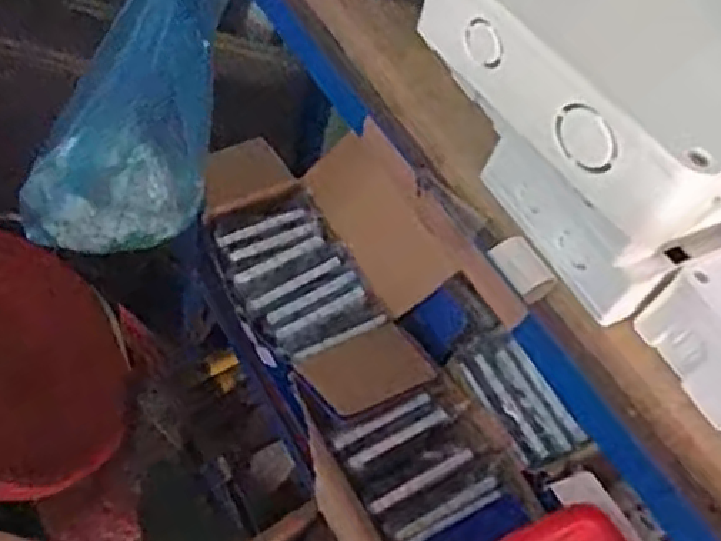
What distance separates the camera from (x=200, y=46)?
0.683 m

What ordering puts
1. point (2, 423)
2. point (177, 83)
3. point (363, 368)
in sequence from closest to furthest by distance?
point (177, 83), point (363, 368), point (2, 423)

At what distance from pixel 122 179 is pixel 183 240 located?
809mm

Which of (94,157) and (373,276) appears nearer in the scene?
(94,157)

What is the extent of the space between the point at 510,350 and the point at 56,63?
931 mm

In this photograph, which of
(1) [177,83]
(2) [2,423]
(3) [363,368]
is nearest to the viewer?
(1) [177,83]

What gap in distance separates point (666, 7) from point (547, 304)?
174 millimetres

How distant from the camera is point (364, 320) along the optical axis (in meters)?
0.997

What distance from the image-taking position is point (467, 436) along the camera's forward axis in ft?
3.072

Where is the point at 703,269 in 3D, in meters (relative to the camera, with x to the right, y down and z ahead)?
(0.152, -0.004, 0.427)

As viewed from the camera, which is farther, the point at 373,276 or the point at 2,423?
the point at 2,423

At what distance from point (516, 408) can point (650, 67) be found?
53.9 centimetres

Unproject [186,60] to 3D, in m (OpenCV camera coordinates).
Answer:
(-0.152, -0.183, 0.695)

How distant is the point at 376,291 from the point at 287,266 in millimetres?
120

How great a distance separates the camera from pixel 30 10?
127.7cm

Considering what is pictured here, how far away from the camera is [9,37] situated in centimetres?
130.9

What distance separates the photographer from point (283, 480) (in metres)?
1.363

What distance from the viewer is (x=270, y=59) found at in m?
1.166

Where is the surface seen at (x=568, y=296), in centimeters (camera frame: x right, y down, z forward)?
(10.3, 1.0, 47.1)

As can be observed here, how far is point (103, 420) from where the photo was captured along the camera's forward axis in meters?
1.653

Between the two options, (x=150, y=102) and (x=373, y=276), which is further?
(x=373, y=276)

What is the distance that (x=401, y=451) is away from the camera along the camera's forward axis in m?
0.925

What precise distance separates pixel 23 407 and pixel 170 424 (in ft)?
1.314
